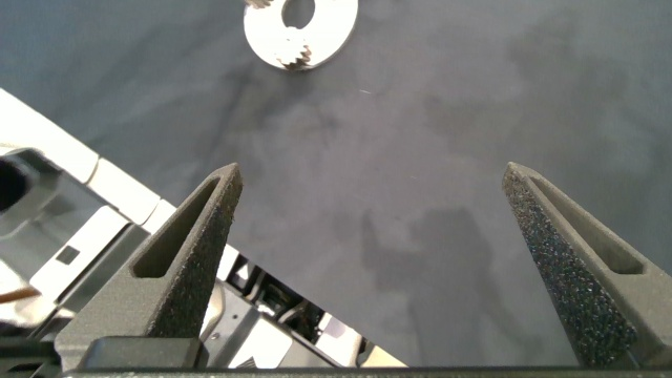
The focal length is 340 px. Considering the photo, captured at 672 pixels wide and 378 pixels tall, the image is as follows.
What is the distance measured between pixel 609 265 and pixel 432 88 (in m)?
0.304

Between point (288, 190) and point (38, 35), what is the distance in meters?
0.491

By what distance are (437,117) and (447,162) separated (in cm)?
4.9

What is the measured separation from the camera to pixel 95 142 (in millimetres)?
486

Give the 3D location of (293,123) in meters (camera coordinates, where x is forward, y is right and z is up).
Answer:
(0.403, -0.056, 0.078)

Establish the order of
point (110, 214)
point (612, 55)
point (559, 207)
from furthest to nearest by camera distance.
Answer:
point (110, 214), point (612, 55), point (559, 207)

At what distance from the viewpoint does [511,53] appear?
0.340 metres

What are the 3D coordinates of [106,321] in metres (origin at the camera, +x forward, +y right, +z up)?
(0.067, -0.046, -0.026)

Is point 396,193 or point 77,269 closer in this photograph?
point 396,193

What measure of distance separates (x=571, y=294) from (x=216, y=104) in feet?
1.414

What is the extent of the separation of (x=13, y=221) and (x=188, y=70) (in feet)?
1.133

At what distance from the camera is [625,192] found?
12.13 inches

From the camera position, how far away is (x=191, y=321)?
85mm

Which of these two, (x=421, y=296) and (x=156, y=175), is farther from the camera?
(x=156, y=175)

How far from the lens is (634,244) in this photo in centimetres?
30.4

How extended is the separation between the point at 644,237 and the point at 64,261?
676 mm

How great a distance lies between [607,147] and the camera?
0.313 metres

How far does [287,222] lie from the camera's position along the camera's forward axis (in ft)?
1.312

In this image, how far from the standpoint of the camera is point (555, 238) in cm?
9.3

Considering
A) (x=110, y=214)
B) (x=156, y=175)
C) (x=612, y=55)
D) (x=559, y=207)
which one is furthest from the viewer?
(x=110, y=214)

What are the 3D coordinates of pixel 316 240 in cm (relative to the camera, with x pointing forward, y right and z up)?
(38.9, -2.7, -5.9)

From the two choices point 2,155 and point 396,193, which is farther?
point 2,155

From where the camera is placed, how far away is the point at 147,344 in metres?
0.063
